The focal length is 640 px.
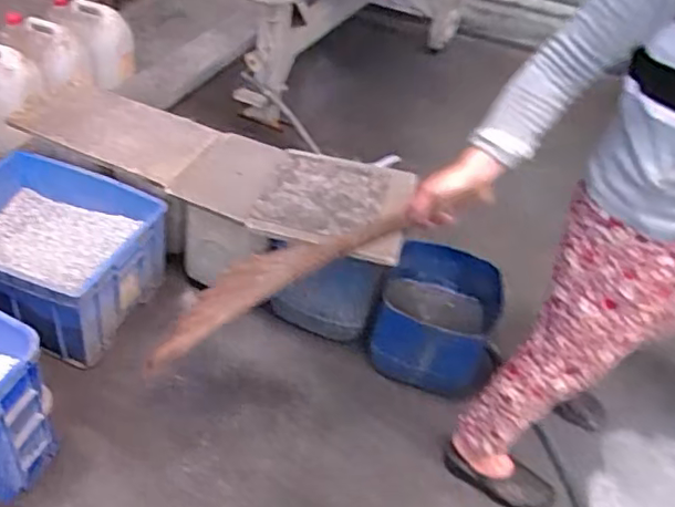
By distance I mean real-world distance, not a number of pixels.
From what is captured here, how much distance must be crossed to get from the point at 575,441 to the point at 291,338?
0.746 meters

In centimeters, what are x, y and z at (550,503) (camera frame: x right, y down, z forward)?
(46.2, 55.9, 157.9)

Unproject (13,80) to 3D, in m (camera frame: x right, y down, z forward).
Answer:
(-1.128, -0.603, 2.038)

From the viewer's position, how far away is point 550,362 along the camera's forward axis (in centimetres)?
133.0

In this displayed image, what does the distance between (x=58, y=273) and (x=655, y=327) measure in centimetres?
134.6

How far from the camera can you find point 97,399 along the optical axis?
152.1cm

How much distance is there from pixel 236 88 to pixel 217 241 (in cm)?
112.3

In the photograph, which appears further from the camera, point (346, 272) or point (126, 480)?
point (346, 272)

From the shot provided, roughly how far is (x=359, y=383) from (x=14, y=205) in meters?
1.114

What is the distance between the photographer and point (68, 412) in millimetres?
1473

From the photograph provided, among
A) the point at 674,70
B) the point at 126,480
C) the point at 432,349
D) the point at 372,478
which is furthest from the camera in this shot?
the point at 432,349

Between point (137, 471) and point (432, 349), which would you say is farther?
point (432, 349)

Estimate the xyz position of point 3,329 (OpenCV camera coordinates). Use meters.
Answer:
(-0.677, 0.156, 1.207)

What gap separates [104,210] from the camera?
1788mm

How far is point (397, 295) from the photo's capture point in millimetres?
1911

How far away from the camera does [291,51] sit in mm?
2418

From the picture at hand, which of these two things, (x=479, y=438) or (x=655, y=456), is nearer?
(x=479, y=438)

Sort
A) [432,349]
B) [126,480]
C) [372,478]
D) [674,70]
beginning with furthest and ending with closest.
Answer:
[432,349]
[372,478]
[126,480]
[674,70]

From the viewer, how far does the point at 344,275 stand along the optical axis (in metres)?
1.737

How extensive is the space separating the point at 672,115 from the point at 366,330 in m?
0.926

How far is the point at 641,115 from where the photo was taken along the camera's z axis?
1.092m

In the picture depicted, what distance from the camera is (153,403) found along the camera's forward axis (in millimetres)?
1542

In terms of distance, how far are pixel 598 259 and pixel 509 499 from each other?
0.664 m
